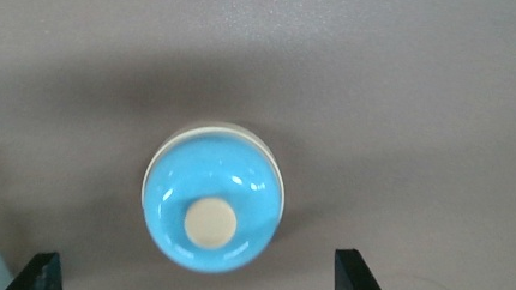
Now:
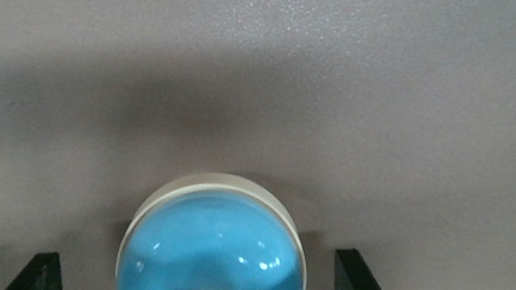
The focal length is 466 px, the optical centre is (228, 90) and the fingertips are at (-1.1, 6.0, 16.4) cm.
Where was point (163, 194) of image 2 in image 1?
[176, 136]
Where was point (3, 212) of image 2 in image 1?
[54, 151]
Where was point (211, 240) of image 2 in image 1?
[213, 166]
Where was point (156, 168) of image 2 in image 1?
[172, 118]
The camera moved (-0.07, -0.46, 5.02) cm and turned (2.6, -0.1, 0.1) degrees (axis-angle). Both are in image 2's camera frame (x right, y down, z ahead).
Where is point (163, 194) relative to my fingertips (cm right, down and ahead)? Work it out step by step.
Same point in image 1: (176, 136)
Lens distortion: small
Without the rotation = (176, 136) rotated by (-2.6, 0.1, -0.1) degrees = (177, 158)
Parallax in y = 158 - 194 = -36 px
Pixels from centre = 158 - 90 = 68 px
Depth = (focal length * move down - pixels from centre * move ahead) / parallax = (466 * (-0.46) - 68 * 5.02) / (-36) = (-214.36 - 341.36) / (-36) = -555.72 / (-36) = 15.4 cm
Right of the camera = (x - centre x) * depth / focal length = (163 - 228) * 15.4 / 466 = -2.1 cm
Down from the camera = (y - centre y) * depth / focal length = (194 - 90) * 15.4 / 466 = 3.4 cm
Offset = (right, down, depth) - fingertips = (-2.1, 3.4, 15.4) - (-1.1, 6.0, 16.4) = (-1.0, -2.6, -1.0) cm
Is that point where the fingertips would close? no
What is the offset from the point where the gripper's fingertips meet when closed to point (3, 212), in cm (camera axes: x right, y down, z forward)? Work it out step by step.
Same point in image 1: (54, 151)
Lens distortion: small
Without the rotation = (54, 151) rotated by (-2.6, 0.1, -0.1) degrees = (54, 173)
Parallax in x = 54 - 3 = 51 px
Pixels from centre = 54 - 228 = -174 px
Depth = (focal length * move right - pixels from centre * move ahead) / parallax = (466 * (-0.07) - (-174) * 5.02) / 51 = (-32.62 - (-873.48)) / 51 = 840.86 / 51 = 16.5 cm
Right of the camera ~ -8.1 cm
Down from the camera ~ 4.4 cm
Offset = (right, down, depth) - fingertips = (-8.1, 4.4, 16.5) - (-1.1, 6.0, 16.4) = (-7.0, -1.6, 0.1) cm
Is that point where the fingertips would close? no
